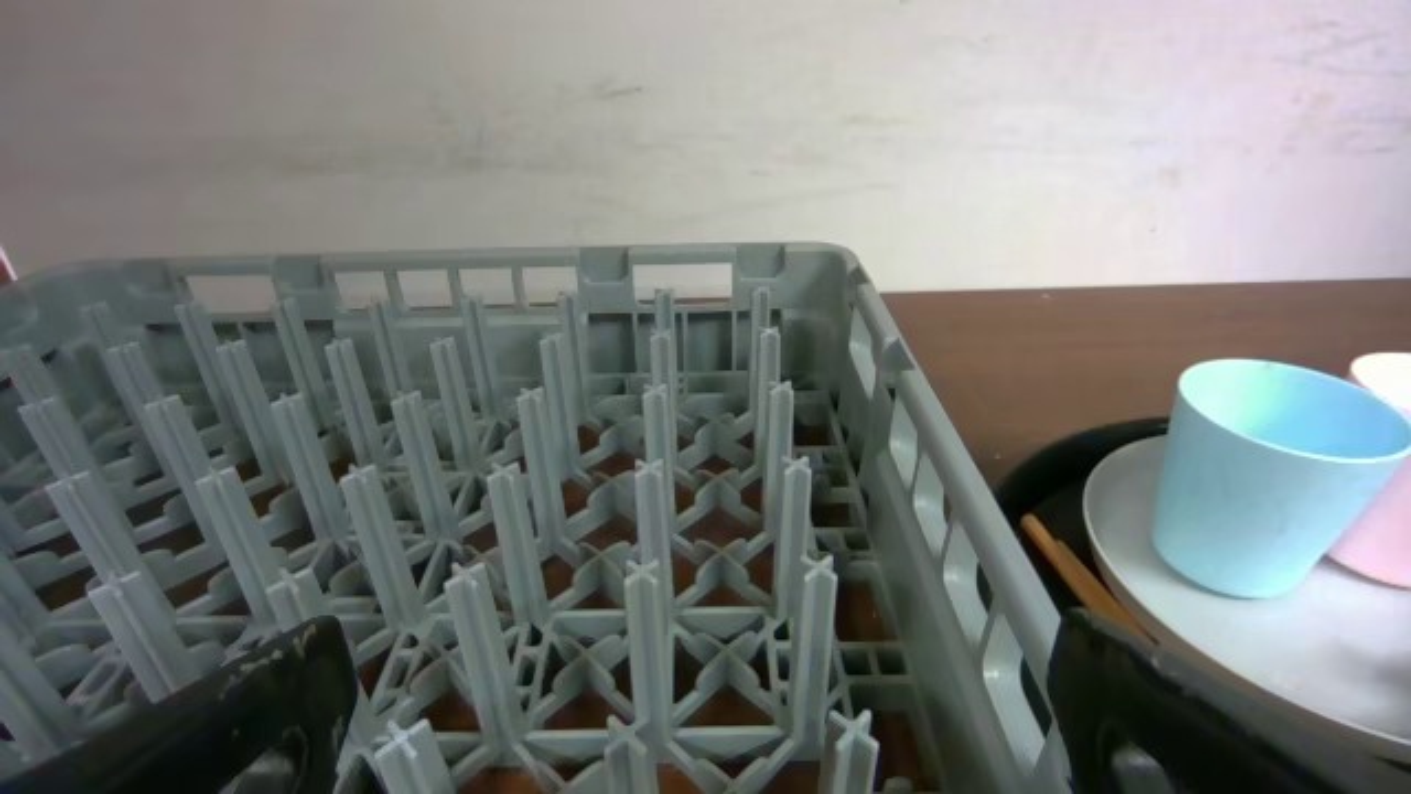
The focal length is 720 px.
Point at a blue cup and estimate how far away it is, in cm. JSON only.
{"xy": [1266, 473], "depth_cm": 27.6}
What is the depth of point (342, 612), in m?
0.302
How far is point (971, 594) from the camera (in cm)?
22.4
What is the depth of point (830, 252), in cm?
43.0
